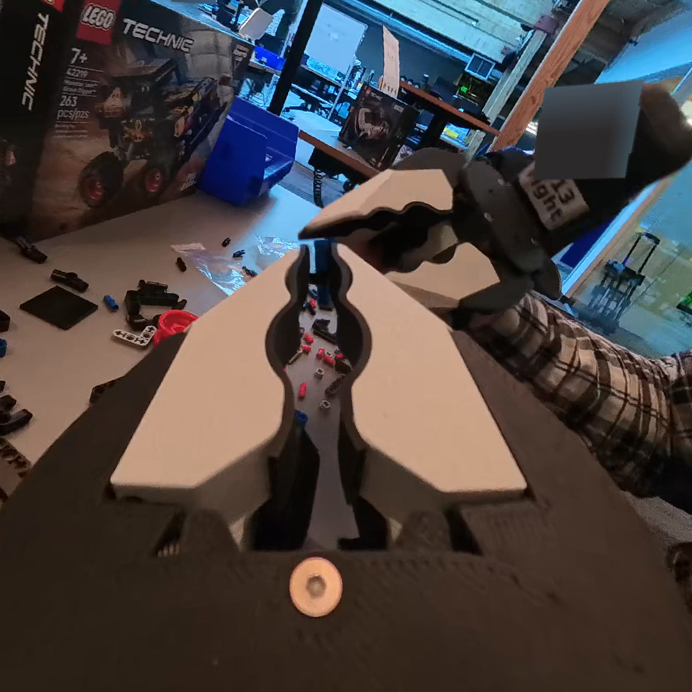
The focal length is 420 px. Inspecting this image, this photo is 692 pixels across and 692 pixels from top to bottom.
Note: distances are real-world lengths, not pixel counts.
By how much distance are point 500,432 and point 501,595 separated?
2.8cm

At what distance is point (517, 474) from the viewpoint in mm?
70

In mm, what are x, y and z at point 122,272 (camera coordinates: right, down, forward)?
(-184, -62, 328)

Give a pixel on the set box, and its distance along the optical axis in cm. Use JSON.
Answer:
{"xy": [77, 102], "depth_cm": 25.6}

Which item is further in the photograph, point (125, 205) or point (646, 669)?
point (125, 205)

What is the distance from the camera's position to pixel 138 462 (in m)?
0.068

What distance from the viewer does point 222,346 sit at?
0.089 metres

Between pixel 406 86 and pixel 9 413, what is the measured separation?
2657 mm

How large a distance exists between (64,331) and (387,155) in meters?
1.580

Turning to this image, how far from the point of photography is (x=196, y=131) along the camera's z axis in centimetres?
41.9

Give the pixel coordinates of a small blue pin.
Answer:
(323, 259)

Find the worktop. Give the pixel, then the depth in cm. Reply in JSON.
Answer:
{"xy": [252, 216], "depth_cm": 54.2}

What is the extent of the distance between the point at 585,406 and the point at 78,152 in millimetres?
439

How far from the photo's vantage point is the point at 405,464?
7.0 cm

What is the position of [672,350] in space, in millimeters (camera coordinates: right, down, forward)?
(2699, -11, 3742)

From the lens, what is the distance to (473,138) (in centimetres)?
434.5

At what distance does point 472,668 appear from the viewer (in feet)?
0.159

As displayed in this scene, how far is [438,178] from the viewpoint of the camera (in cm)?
21.6

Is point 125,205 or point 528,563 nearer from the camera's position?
point 528,563
